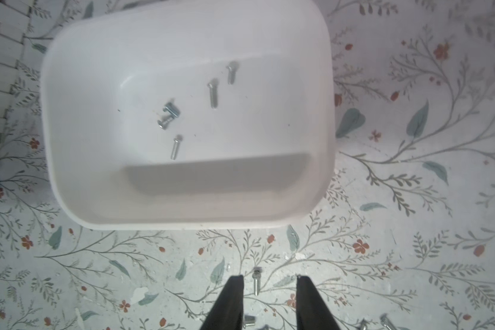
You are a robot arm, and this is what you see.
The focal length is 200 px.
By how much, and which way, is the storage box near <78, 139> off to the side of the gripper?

Maybe 7.4 in left.

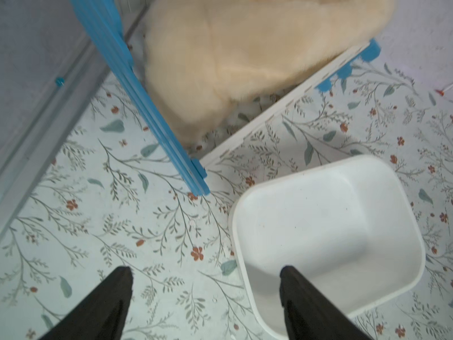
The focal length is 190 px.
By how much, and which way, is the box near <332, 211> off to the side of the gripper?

Maybe 7.6 in right.

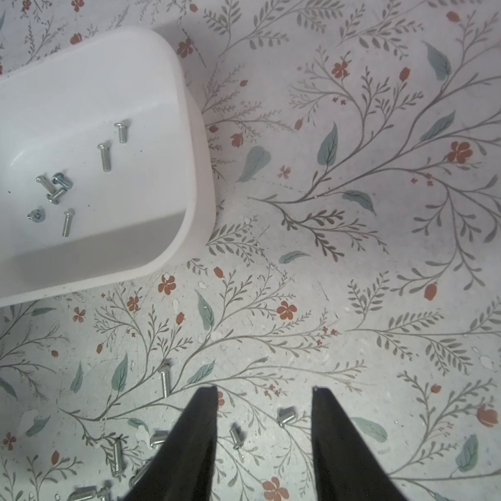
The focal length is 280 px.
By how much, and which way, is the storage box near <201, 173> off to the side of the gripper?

Maybe 1.7 in left.

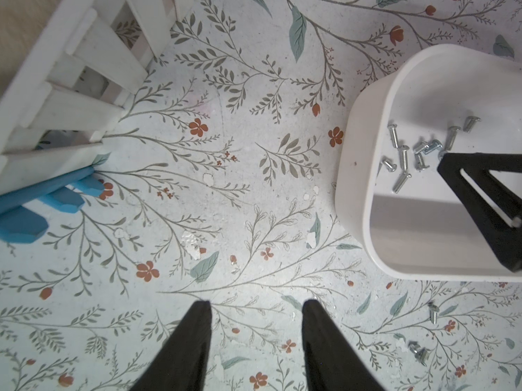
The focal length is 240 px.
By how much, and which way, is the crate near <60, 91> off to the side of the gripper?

Maybe 3.3 in left.

